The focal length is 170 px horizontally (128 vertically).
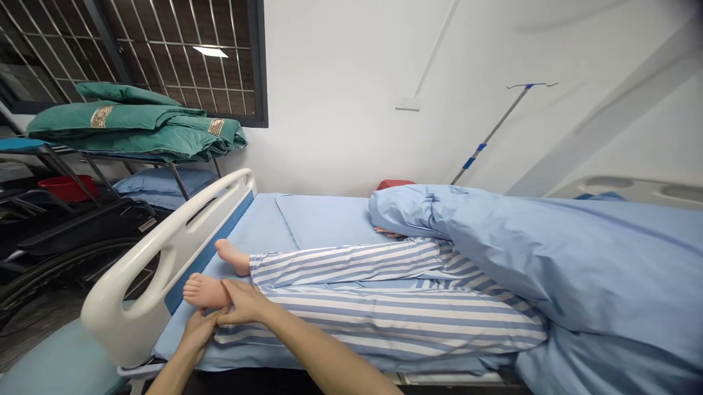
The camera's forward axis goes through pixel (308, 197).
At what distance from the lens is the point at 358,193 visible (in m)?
1.567

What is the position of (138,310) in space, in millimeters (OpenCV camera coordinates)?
(-335, 296, 335)

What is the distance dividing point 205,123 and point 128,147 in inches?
16.76

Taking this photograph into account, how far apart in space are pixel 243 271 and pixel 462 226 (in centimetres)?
67.6

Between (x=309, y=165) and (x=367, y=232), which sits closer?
(x=367, y=232)

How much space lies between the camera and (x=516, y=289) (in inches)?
16.27

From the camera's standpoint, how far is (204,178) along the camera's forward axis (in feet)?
4.451

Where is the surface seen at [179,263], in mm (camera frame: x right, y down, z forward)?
(-337, 231, 446)

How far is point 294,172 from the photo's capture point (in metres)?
1.441

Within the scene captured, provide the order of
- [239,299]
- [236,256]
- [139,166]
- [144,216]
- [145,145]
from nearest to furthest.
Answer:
[239,299], [236,256], [145,145], [144,216], [139,166]

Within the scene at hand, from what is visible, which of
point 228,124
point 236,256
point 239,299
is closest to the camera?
point 239,299

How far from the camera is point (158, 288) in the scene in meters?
0.390

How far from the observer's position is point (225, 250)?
49.1cm

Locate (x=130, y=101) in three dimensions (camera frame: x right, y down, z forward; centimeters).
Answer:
(-92.8, -66.3, 89.1)

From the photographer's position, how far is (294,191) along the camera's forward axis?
1.563 metres

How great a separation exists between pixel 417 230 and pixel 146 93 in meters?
1.572

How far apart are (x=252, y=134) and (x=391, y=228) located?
1.278 m

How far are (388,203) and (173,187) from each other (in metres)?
1.390

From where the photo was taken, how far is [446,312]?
39.6 cm

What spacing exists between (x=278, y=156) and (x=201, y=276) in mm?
1193

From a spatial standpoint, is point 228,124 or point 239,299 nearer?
point 239,299

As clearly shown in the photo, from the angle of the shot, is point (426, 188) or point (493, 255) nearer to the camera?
point (493, 255)

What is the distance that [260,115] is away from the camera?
1226 millimetres
